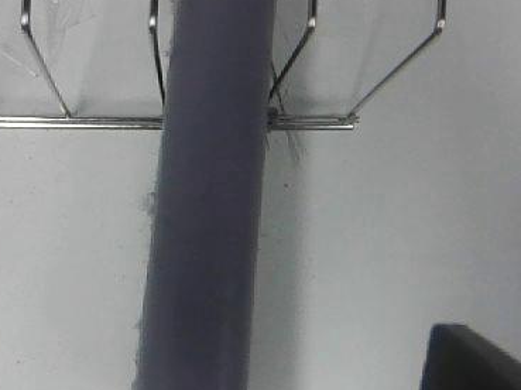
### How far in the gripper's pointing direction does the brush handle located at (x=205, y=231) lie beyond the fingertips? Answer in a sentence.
In the pointing direction, the distance still to close between the jaws and the brush handle located at (x=205, y=231) is 6.2 centimeters.

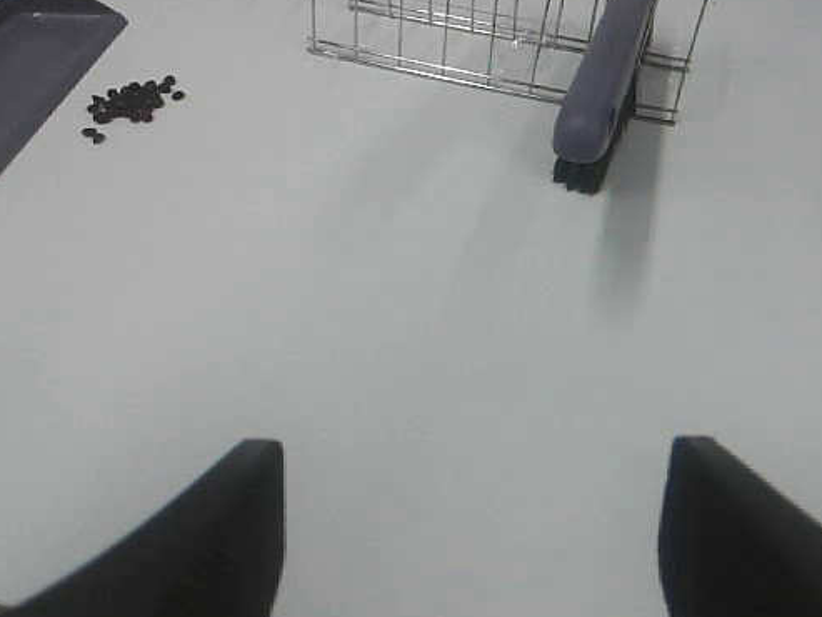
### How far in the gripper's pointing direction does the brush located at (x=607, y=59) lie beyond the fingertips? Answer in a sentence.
In the pointing direction, the distance still to close between the jaws and the brush located at (x=607, y=59) is 37.9 centimeters.

